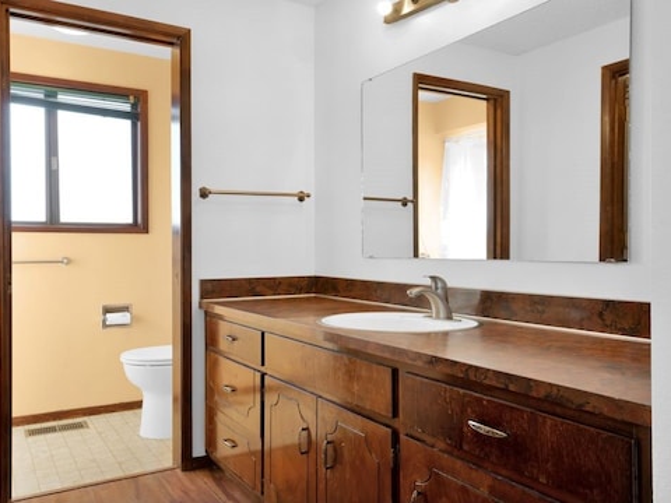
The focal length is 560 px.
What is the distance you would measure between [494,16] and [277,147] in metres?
1.25

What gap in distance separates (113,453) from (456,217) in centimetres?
215

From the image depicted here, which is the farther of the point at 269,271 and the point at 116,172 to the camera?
the point at 116,172

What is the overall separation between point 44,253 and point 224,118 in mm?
1529

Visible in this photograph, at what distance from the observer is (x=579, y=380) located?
41.1 inches

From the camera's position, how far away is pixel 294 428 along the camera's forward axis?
1867 millimetres

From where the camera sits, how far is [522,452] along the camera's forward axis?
3.59 feet

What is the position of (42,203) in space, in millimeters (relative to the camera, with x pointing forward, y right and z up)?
(3415, -1833, 302)

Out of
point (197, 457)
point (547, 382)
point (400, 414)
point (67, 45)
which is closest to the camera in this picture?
point (547, 382)

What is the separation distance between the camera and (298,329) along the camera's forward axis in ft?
5.89

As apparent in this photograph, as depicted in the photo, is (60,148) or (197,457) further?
(60,148)

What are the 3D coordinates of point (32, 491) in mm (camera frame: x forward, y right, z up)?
(2396, -1329, -1052)

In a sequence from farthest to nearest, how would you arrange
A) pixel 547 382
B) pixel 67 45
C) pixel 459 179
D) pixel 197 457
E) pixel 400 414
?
pixel 67 45 → pixel 197 457 → pixel 459 179 → pixel 400 414 → pixel 547 382

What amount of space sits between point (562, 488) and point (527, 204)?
3.29ft

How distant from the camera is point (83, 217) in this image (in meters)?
3.54

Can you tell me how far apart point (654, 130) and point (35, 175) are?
3557 millimetres

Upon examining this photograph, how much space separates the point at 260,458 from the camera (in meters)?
2.09

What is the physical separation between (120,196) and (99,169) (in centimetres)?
22

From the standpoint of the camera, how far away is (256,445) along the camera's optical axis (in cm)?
212

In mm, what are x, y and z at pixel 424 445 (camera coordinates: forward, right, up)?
(1336, 211, -462)

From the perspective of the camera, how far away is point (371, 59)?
251cm

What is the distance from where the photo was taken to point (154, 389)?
302 cm

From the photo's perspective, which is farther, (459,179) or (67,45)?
(67,45)
